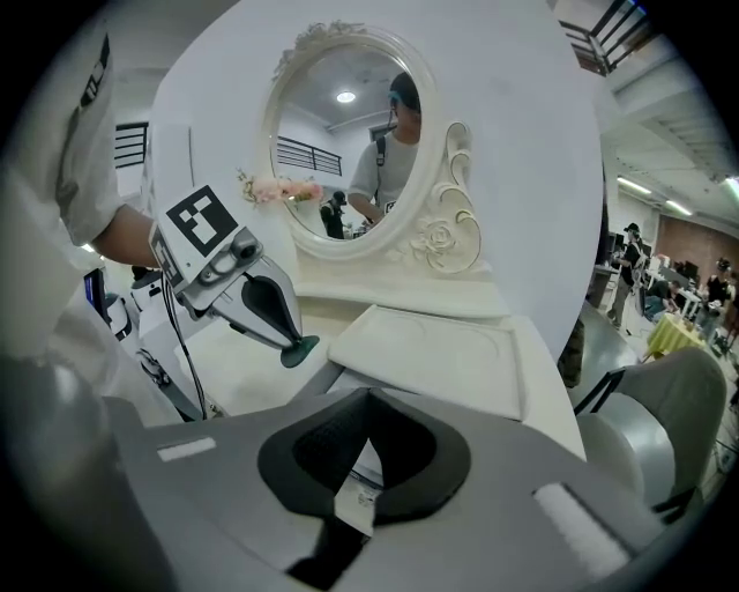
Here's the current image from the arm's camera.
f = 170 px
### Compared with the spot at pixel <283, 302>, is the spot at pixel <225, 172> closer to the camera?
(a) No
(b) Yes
a

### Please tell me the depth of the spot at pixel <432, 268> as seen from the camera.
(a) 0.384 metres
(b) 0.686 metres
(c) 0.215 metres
a

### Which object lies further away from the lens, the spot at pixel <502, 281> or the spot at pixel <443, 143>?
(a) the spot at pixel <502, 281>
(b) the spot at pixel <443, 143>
a

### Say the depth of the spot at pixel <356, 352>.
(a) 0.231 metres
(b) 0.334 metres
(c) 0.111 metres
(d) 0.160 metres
a

